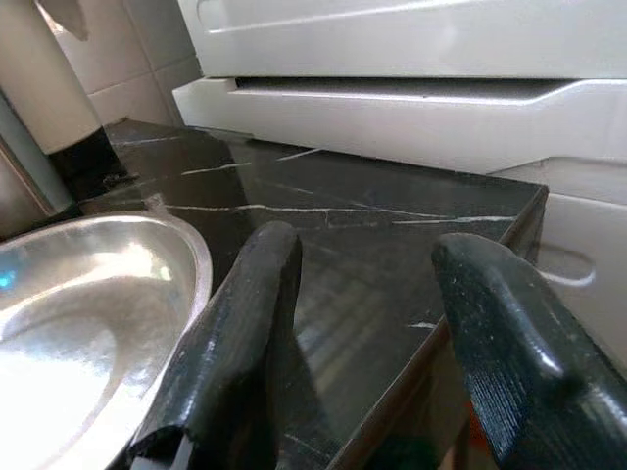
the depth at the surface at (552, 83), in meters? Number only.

0.237

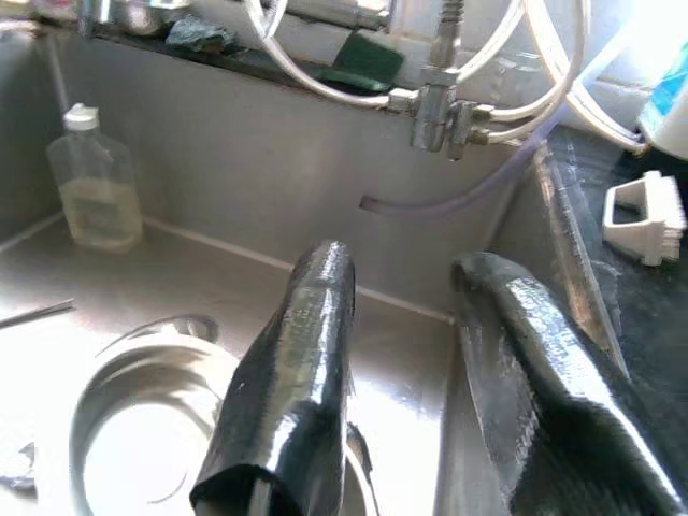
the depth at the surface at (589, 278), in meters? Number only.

0.208

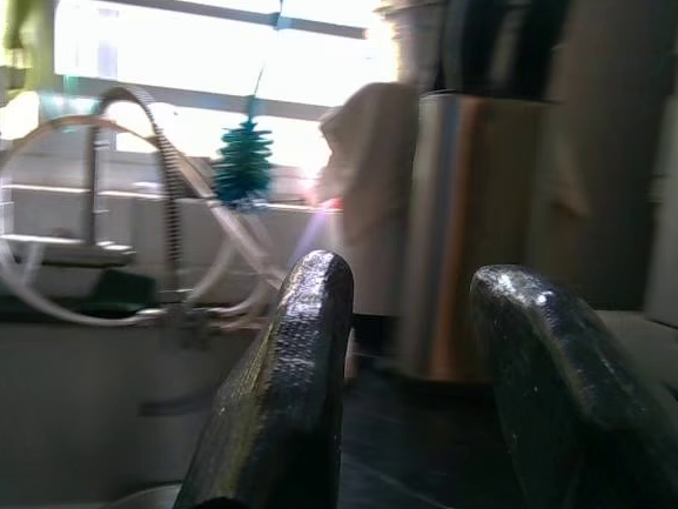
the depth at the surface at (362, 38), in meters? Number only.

0.591

